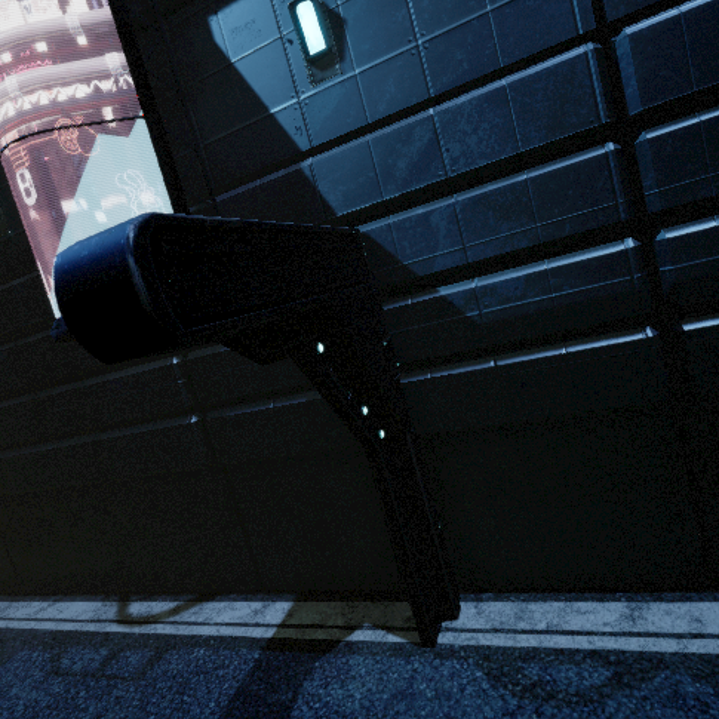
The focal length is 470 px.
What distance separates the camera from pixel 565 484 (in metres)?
5.68

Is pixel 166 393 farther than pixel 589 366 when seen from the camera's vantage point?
Yes

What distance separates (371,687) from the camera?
5367mm

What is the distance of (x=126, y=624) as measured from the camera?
782 centimetres

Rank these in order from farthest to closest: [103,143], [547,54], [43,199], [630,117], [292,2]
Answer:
[43,199]
[103,143]
[292,2]
[547,54]
[630,117]

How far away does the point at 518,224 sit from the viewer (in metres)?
5.00

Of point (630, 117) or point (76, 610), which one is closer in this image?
point (630, 117)

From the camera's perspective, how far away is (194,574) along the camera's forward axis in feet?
26.4

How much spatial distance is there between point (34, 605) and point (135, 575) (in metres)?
2.66

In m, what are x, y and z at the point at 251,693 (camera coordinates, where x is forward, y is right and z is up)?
(5.73, -1.30, -3.97)

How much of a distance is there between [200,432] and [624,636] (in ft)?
19.2

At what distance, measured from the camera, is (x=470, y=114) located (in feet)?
16.1

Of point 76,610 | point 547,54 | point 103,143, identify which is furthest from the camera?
point 76,610

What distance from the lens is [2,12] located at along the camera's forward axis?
6504mm

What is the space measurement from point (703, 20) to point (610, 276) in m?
2.28

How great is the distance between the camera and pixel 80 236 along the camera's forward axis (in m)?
7.22

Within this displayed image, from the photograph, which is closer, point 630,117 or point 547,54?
point 630,117

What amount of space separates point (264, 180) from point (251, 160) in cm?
43

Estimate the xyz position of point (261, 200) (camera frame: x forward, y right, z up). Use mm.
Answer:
(5876, -1235, 2000)

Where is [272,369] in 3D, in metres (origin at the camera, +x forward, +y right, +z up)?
(6.39, -1.19, -0.13)

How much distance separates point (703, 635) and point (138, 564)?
27.1 ft

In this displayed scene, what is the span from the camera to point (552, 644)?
17.4 ft

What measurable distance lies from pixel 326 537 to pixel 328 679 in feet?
5.83
